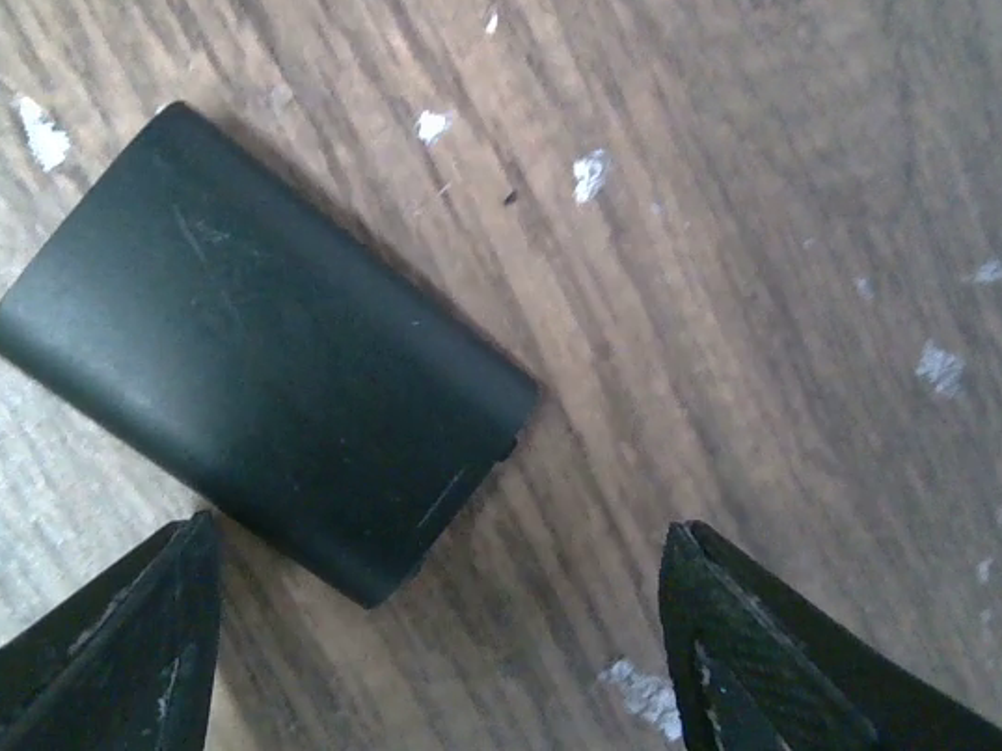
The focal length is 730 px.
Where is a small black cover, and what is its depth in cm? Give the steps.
Position in the image: (198, 312)
Edge pixels: (73, 212), (453, 515)
Apparent size = √((453 − 73)² + (515 − 212)²) = 486 px
True size ≈ 6.0 cm
Distance from the camera = focal length × true size / apparent size = 730 × 6.0 / 486 = 9.0 cm
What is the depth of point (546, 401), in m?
0.105
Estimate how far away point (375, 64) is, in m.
0.102
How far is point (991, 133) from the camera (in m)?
0.113
